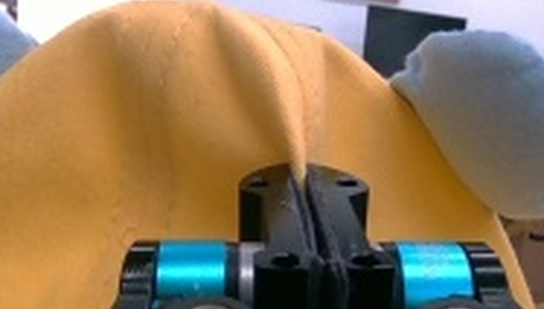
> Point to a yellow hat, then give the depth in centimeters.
(59,225), 14.4 centimetres
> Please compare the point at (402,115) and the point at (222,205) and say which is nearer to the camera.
The point at (222,205).
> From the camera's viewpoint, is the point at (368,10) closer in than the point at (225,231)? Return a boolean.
False
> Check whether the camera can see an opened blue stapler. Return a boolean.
False
